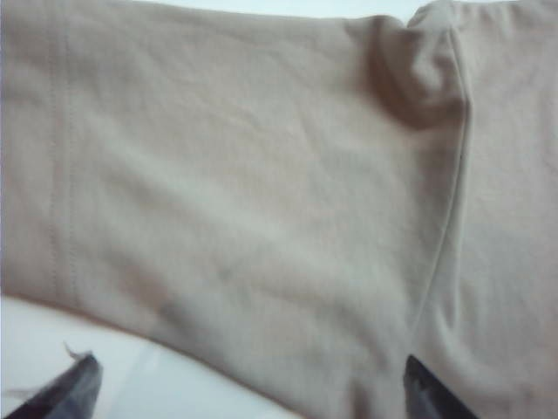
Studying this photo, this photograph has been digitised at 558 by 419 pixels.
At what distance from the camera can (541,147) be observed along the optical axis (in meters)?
0.260

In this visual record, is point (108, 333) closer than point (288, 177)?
Yes

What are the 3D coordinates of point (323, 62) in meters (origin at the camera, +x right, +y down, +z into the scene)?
(0.019, -0.077, 0.206)

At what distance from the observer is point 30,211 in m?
0.149

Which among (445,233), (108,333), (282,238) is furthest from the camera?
(445,233)

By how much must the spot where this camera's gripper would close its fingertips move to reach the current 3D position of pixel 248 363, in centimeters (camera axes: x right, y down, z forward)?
(-0.7, 2.8, 7.7)

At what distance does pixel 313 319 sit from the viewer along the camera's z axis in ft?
0.608

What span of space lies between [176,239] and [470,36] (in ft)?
0.709

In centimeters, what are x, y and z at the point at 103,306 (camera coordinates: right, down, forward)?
(-7.1, 3.7, 15.4)

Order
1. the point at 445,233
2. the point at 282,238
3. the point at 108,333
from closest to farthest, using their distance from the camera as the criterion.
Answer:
1. the point at 108,333
2. the point at 282,238
3. the point at 445,233

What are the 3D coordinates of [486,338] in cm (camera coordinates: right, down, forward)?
(11.1, 7.1, 22.1)

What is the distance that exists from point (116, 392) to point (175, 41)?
148 mm

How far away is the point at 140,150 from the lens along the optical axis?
167 millimetres

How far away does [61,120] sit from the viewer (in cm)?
15.7

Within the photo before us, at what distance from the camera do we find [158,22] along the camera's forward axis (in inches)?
6.95

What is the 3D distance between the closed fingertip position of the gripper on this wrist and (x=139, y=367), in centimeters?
8.1

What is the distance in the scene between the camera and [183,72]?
0.584 feet

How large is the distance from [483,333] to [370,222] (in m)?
0.092

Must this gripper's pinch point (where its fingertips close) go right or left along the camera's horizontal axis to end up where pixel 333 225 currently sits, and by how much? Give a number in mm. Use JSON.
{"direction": "right", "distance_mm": 33}

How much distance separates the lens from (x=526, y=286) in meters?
0.238

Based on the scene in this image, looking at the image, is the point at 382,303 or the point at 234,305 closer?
the point at 234,305

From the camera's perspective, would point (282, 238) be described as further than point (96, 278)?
Yes

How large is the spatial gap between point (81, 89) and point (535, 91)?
27.0 cm

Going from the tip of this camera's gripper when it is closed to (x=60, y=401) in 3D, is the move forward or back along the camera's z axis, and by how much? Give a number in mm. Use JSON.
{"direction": "back", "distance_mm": 18}

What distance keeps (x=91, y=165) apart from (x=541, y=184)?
0.855 ft

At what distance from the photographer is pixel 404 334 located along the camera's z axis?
200 millimetres

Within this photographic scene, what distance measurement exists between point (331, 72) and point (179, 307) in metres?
0.137
